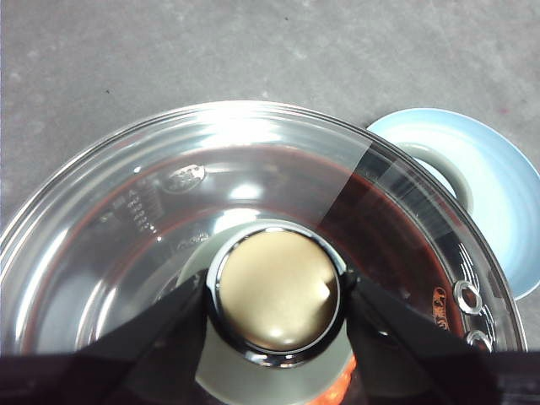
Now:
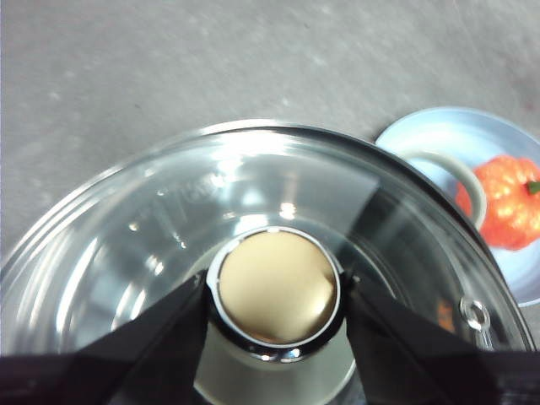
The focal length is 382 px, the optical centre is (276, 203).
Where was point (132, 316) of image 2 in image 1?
[106, 317]
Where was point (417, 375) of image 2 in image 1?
on the gripper
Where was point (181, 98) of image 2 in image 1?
[156, 85]
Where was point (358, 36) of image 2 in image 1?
[338, 32]
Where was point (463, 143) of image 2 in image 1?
[440, 144]
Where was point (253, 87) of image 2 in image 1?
[232, 77]
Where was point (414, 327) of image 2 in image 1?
on the gripper
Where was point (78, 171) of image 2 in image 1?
[40, 159]
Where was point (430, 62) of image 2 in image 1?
[408, 61]
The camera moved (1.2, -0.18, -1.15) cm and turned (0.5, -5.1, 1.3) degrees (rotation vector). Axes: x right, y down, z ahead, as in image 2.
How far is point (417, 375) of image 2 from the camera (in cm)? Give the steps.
Match in image 1: it moves with the camera, so can't triangulate
Depth: about 7.7 cm
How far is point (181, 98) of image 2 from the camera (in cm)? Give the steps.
Match in image 1: (156, 85)
Lens distortion: small
Corrected for the turn = (156, 85) rotated by (-0.5, 5.1, -1.3) degrees = (190, 94)
Parallax in x = 190 - 181 = 9 px, too small to triangulate
Depth: about 42.1 cm
